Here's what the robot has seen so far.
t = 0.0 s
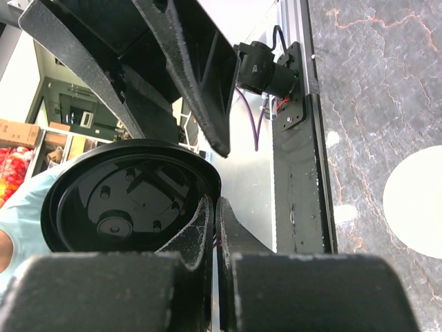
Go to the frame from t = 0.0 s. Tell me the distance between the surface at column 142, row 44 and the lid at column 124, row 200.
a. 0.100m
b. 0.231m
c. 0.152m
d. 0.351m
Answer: a
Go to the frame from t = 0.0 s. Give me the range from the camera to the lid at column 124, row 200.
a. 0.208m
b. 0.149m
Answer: b
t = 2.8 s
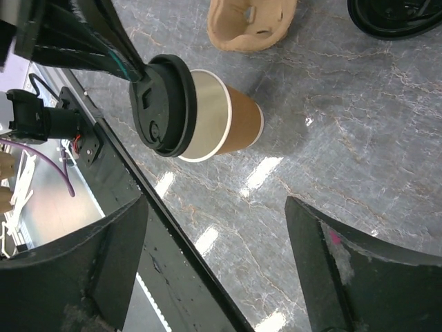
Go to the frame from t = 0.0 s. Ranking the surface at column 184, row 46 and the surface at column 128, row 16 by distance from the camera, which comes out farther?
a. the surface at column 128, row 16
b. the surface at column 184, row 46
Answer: a
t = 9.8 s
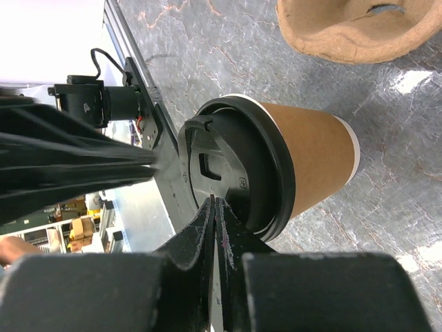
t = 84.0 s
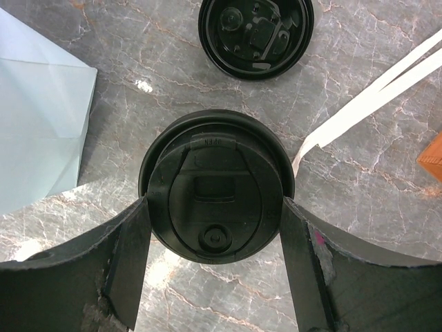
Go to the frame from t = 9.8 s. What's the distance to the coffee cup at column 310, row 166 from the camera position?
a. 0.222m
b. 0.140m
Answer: b
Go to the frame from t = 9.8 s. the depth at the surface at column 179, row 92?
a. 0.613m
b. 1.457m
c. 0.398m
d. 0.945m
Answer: c
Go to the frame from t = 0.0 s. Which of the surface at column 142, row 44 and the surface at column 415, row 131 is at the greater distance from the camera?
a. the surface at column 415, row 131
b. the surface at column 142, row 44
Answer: a
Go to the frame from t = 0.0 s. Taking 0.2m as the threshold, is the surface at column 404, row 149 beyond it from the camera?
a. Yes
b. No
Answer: a
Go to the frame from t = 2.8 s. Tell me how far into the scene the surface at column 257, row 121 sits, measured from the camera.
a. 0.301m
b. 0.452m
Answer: a
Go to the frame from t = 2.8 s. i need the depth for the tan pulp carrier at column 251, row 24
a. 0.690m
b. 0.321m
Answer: b
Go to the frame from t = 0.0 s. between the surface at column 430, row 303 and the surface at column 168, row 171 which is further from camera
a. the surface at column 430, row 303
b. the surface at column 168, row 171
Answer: a
